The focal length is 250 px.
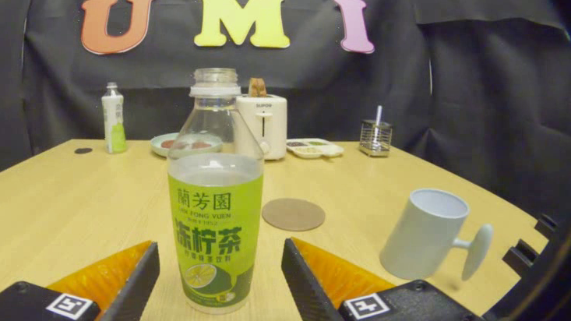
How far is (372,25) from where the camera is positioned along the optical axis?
2.743ft

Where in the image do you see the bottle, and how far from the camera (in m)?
(216,218), 0.131 m

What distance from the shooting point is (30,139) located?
599mm

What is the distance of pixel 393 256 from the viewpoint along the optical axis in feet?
0.765

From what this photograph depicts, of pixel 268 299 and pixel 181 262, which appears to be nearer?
pixel 181 262

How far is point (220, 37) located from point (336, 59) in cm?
42.7

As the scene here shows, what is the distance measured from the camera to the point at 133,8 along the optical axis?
1.953ft

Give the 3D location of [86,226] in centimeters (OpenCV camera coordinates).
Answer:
(-25.0, 10.8, 24.0)

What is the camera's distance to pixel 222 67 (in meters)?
0.762

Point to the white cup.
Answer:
(427, 234)

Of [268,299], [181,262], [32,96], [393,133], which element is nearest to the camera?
[181,262]

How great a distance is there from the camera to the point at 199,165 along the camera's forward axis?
0.415 ft

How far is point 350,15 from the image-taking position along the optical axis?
0.803 meters

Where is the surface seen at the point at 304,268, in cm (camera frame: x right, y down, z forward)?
(1.3, 6.1, 11.5)

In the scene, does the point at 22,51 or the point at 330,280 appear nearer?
the point at 330,280

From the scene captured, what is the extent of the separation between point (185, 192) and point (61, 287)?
0.291 feet

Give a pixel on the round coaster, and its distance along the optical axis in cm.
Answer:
(293, 215), 34.2 cm

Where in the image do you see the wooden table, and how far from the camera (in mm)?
[39,218], 214 mm

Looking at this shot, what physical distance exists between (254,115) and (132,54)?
0.527 metres

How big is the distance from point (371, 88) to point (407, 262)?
0.862m

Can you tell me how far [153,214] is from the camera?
1.017 feet
